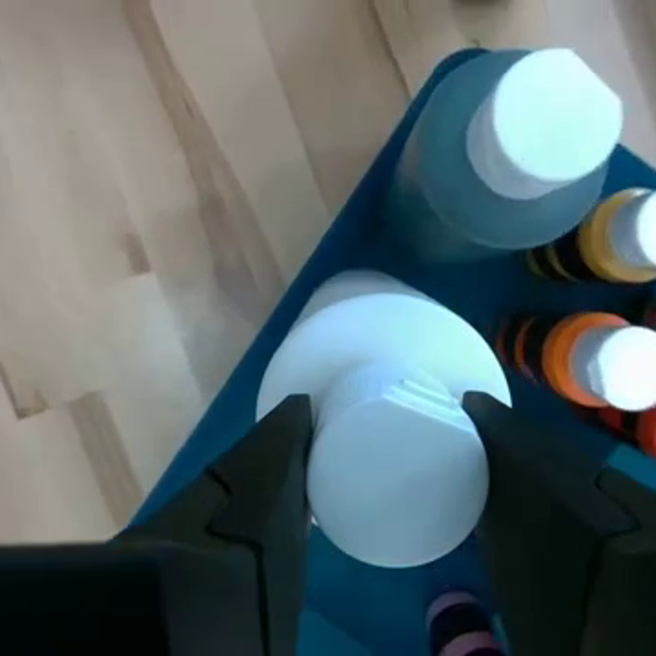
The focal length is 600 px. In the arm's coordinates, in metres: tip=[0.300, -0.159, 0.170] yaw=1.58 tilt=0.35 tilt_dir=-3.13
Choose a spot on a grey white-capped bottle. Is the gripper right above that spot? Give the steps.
Grey white-capped bottle: pixel (498, 181)
Going straight down, the gripper lands at: (400, 427)
Gap right in the picture ≈ 0.023 m
Gap up in the picture ≈ 0.051 m
Picture right, in the arm's axes = (cos(yaw), sin(yaw)) = (cos(1.58), sin(1.58)) = (-0.009, 1.000)
Picture up, in the arm's axes = (-sin(yaw), cos(yaw)) = (-1.000, -0.009)
Move = gap right × picture right + gap up × picture up = 0.023 × (-0.009, 1.000) + 0.051 × (-1.000, -0.009) = (-0.051, 0.023) m
New position = tip + move = (0.300, -0.159) + (-0.051, 0.023) = (0.249, -0.136) m
Distance to move = √((-0.051)² + 0.023²) = 0.056 m
Lined up (within 0.02 m)? 0.056 ≥ 0.02, so no
